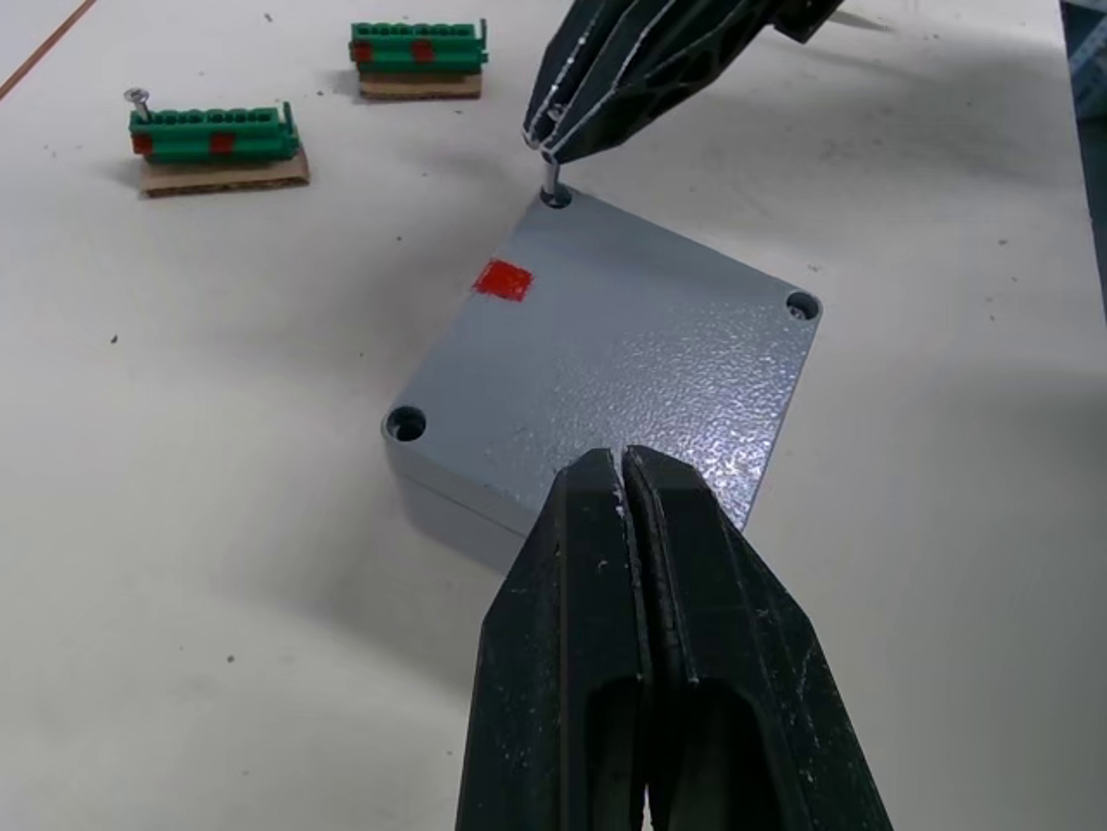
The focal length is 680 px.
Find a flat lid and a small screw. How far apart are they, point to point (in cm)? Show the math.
Flat lid: at (623, 347), depth ≈ 14.3 cm
Small screw: at (550, 173), depth ≈ 15.9 cm
Difference in the image plane ≈ 4.5 cm
Depth difference = 15.9 - 14.3 = 1.6 cm
Total distance = sqrt(difference in the image plane^2 + depth difference^2) = sqrt(4.5^2 + 1.6^2) = 4.8 cm
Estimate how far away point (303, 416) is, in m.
0.187
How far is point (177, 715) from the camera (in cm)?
15.7
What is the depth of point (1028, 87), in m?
0.295
